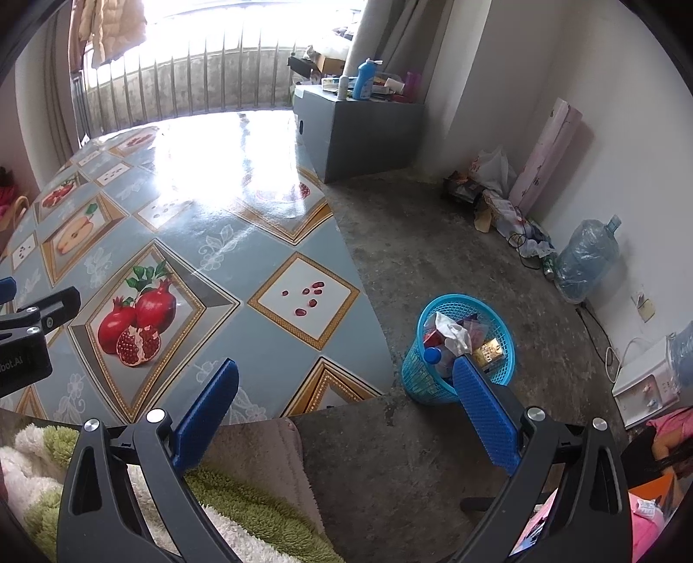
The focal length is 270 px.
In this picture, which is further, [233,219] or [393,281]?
[393,281]

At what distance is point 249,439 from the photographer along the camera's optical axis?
0.609ft

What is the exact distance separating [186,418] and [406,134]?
144.5 cm

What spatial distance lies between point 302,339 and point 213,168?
0.280 metres

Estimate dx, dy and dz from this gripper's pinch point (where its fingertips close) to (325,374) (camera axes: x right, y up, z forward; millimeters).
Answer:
(-13, -23, 43)

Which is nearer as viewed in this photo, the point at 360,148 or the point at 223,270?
the point at 223,270

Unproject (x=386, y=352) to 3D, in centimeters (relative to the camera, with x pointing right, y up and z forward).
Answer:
(3.2, -5.0, 19.3)

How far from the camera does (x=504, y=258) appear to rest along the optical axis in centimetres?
105.7

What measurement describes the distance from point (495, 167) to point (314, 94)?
1.031 metres

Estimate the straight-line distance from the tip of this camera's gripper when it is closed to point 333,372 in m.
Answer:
0.050

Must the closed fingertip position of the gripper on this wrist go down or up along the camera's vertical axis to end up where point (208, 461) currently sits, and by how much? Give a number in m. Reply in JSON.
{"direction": "down", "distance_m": 0.094}

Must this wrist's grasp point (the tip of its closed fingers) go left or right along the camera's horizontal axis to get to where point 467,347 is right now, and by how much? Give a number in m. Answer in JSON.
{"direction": "right", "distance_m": 0.241}

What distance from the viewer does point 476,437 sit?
582 millimetres

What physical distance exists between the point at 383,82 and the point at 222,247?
1269 mm

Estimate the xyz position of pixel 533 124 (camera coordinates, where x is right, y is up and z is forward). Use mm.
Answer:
(1108, 941, 1038)

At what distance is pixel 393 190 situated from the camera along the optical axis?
1218 mm

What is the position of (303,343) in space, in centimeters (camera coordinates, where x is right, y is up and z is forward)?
(-2.8, -4.0, 18.3)

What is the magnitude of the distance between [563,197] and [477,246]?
0.719 metres

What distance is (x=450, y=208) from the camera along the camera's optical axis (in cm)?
121.7

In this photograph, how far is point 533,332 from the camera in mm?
823

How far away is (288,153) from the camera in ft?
1.166

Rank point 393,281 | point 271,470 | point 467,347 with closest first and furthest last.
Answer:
point 271,470 < point 467,347 < point 393,281

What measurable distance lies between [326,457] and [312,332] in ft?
1.622

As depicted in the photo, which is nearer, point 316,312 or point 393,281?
point 316,312

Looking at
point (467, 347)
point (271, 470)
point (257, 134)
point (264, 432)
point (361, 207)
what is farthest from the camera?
point (361, 207)

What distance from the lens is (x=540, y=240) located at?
109.9 centimetres

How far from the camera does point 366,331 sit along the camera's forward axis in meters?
0.200
